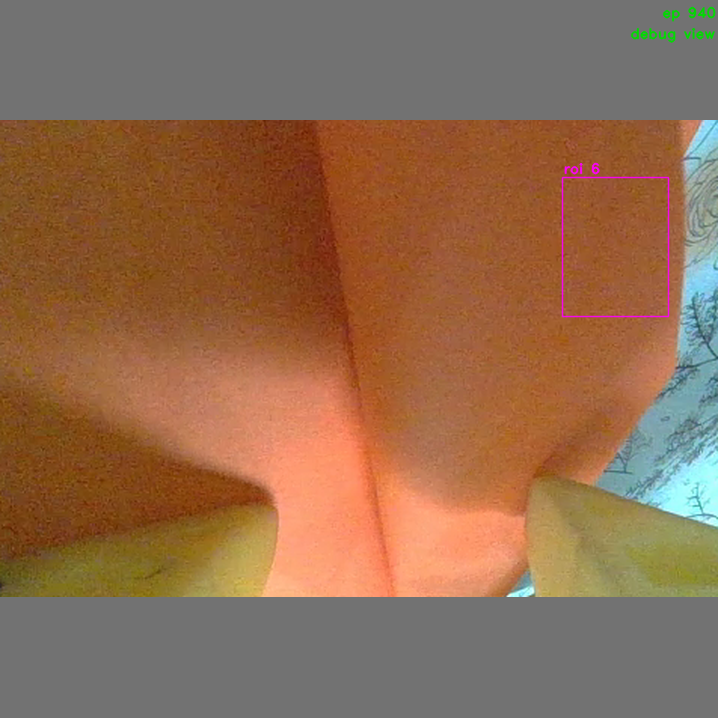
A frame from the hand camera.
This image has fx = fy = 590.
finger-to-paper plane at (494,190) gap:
53 mm.
